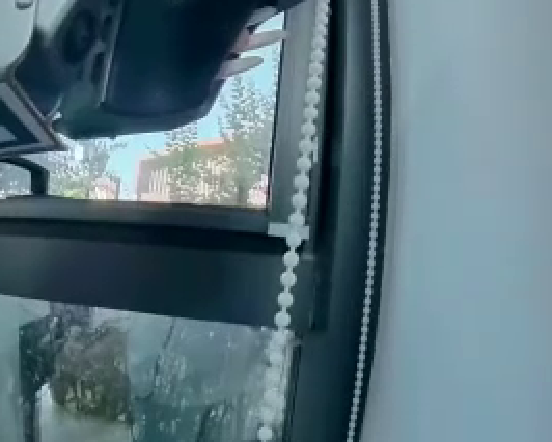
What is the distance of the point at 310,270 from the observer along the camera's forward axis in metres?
0.25

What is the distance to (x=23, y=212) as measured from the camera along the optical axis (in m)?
0.25

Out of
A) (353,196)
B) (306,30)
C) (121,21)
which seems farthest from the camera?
(306,30)

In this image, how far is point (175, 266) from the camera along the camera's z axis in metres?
0.25

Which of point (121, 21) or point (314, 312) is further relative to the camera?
point (314, 312)

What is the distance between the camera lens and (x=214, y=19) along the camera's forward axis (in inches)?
4.59

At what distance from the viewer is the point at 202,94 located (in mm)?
129

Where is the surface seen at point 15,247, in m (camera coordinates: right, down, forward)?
(-0.255, 0.015, 0.256)

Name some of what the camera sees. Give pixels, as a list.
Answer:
- bead chain (308, 121)

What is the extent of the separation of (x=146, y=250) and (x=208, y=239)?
5.7cm

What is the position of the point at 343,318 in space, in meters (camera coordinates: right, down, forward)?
(0.045, 0.063, 0.198)

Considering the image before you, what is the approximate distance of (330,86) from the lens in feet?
0.89

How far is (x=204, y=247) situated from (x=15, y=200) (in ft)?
0.65

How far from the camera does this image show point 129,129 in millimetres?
127

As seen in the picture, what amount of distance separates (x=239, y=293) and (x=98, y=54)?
7.60 inches

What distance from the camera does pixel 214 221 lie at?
0.803 ft

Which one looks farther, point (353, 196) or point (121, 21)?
point (353, 196)

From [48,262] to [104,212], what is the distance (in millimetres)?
82
